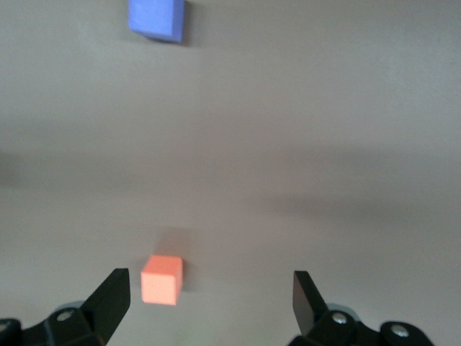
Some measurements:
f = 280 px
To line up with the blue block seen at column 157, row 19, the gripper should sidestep left.
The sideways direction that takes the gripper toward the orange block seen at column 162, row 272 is left.
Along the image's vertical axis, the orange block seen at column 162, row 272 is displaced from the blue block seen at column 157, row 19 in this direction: down.
